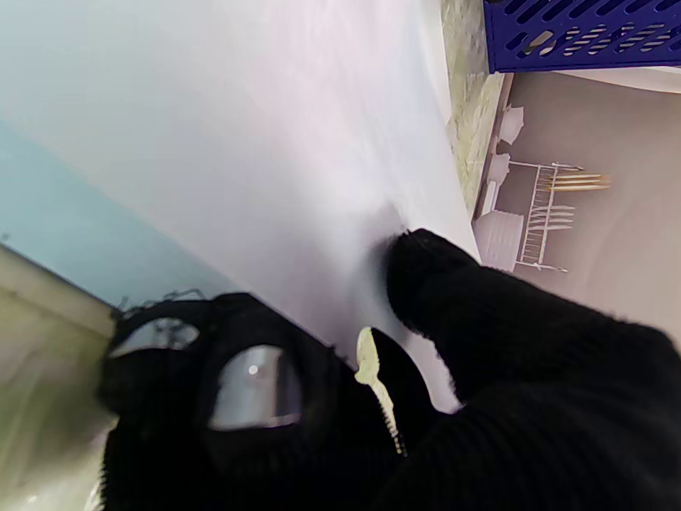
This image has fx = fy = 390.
Tell me the distance from the viewpoint to pixel (x=638, y=179). Tell me briefly.
About 604 mm from the camera.

what is distance of pixel (x=609, y=251) to the camera
Tell me briefly.
564 mm or so.

What's the distance from my viewpoint to pixel (x=458, y=76)? Tell me briefly.
Roughly 334 mm.

What distance is pixel (x=93, y=395) from the camera at? Tell me briefly.
Around 91 mm.

Verify: pixel (x=491, y=179) has smaller depth from the camera than pixel (x=608, y=51). Return a boolean.
false

From where this photo was taken, how far away is pixel (x=551, y=99)? Tell me briefly.
Maybe 735 mm.

